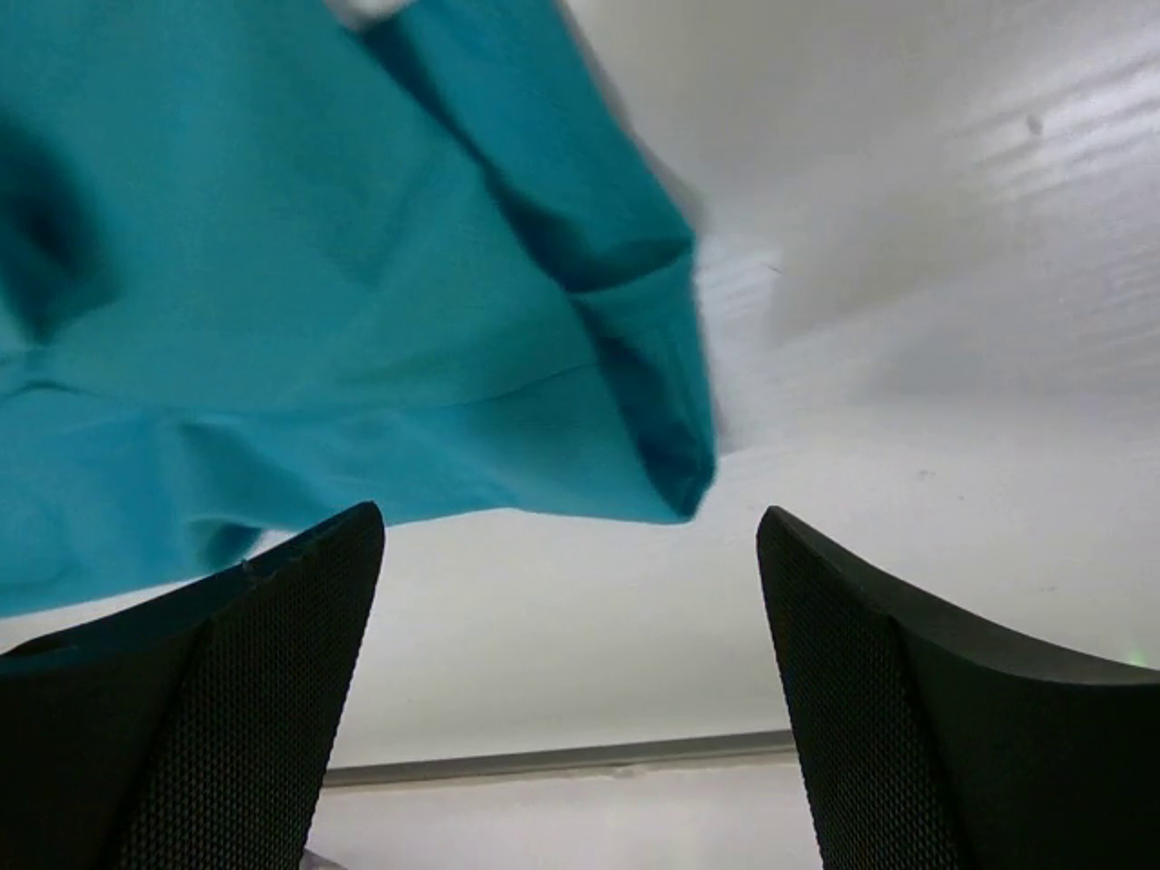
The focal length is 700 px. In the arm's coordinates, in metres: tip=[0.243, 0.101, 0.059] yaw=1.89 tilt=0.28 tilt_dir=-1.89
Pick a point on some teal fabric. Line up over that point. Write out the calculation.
Teal fabric: at (323, 270)
Where the gripper would land: (594, 413)
Error right in the image ~ -0.067 m
Error up in the image ~ 0.030 m
Image right, in the arm's axes = (cos(yaw), sin(yaw)) = (cos(1.89), sin(1.89)) = (-0.314, 0.949)
Image up, in the arm's axes = (-sin(yaw), cos(yaw)) = (-0.949, -0.314)
Move = error right * image right + error up * image up = -0.067 * (-0.314, 0.949) + 0.030 * (-0.949, -0.314) = (-0.007, -0.073) m
New position = tip + move = (0.243, 0.101) + (-0.007, -0.073) = (0.236, 0.028) m
Length of the move = sqrt((-0.007)**2 + (-0.073)**2) = 0.073 m
Lined up before moving (within 0.02 m)? 0.073 >= 0.02, so no
